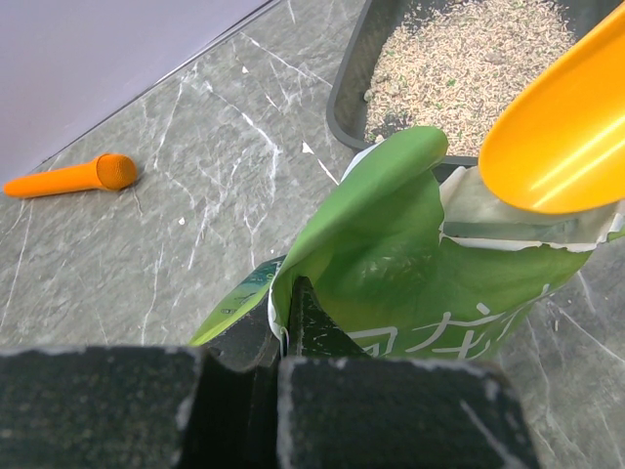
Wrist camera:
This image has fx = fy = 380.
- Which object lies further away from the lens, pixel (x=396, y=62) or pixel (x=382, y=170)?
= pixel (x=396, y=62)
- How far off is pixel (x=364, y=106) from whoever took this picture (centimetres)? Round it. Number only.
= 46
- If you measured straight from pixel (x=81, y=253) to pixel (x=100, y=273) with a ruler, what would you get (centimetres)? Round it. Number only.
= 5
